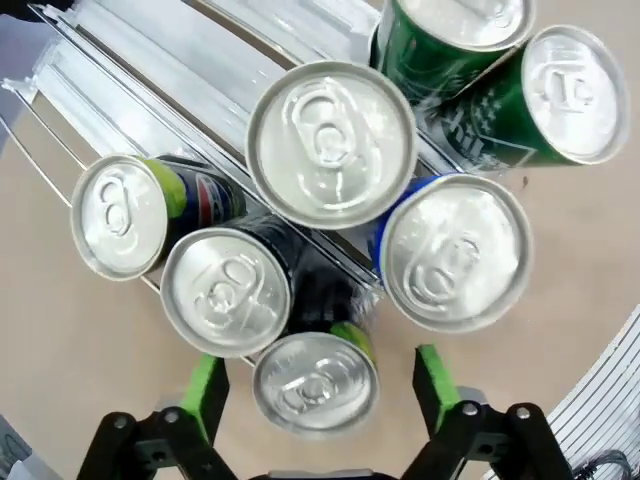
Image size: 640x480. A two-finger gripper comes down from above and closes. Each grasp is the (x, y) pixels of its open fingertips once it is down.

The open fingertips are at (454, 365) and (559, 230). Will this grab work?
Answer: No

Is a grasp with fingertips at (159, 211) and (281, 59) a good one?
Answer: No

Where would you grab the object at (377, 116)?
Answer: [[333, 260], [441, 135]]

